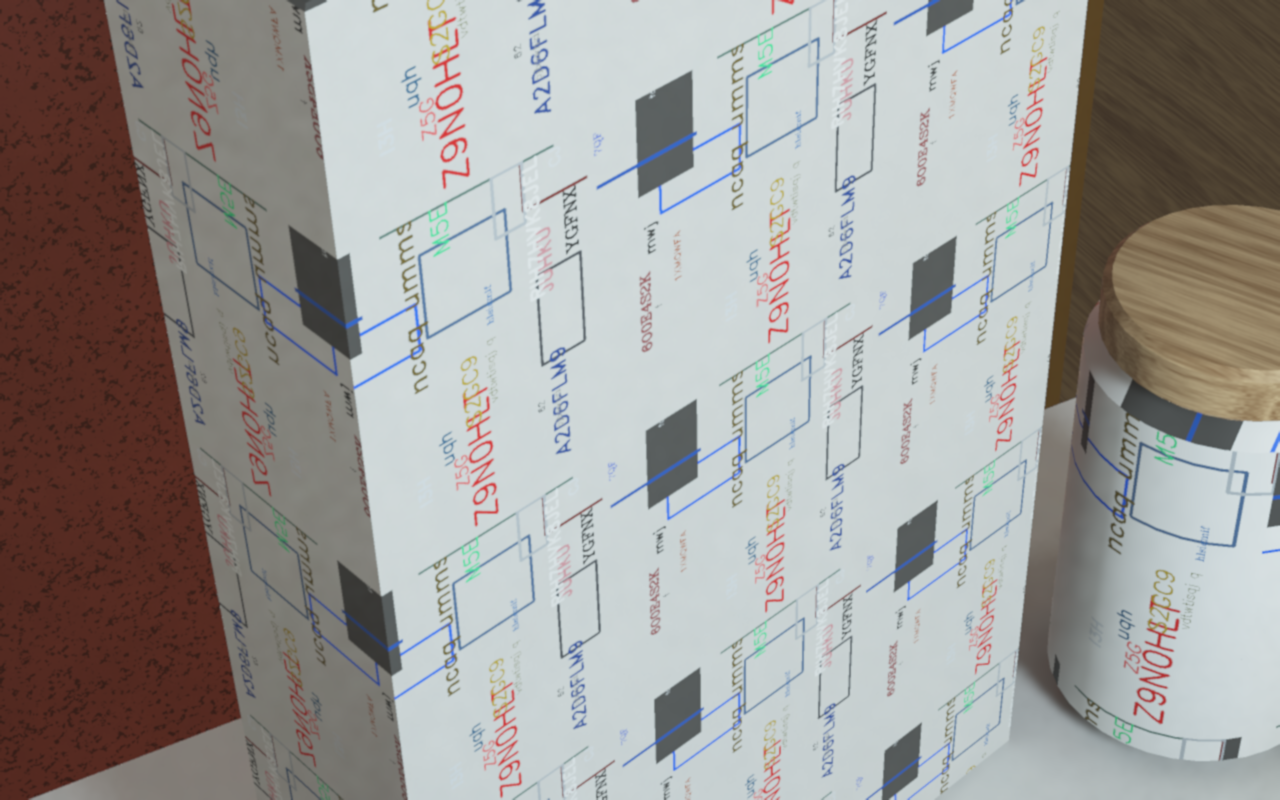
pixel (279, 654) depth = 47.7 centimeters
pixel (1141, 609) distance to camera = 59.7 centimeters
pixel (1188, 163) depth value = 241.2 centimeters
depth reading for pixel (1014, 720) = 64.3 centimeters
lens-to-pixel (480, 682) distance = 46.0 centimeters
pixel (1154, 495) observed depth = 57.4 centimeters
